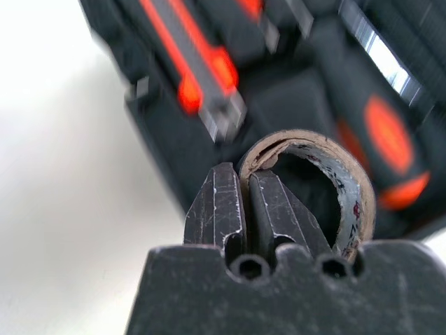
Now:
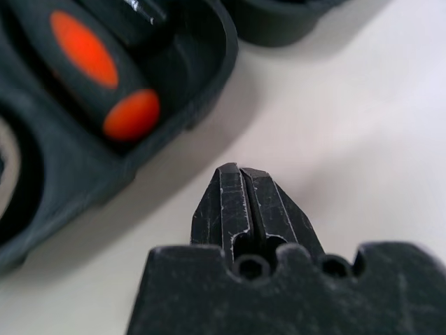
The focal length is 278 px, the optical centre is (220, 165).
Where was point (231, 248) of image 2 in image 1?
on the gripper
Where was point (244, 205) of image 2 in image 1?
on the gripper
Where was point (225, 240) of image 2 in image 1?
on the gripper
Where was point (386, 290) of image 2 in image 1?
on the gripper
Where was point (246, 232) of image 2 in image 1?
on the gripper
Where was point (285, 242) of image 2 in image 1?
on the gripper
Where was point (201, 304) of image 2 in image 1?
on the gripper
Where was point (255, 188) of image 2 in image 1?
on the gripper
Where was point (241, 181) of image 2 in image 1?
on the gripper
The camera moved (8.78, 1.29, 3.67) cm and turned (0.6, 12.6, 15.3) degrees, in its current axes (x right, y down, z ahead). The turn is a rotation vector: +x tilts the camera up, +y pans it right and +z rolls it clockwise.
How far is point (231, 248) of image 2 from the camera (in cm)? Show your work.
Same point in image 1: it moves with the camera, so can't triangulate
Depth by eye ≈ 6.2 cm
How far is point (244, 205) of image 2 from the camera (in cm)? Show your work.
Same point in image 1: it moves with the camera, so can't triangulate
Depth by eye ≈ 7.3 cm
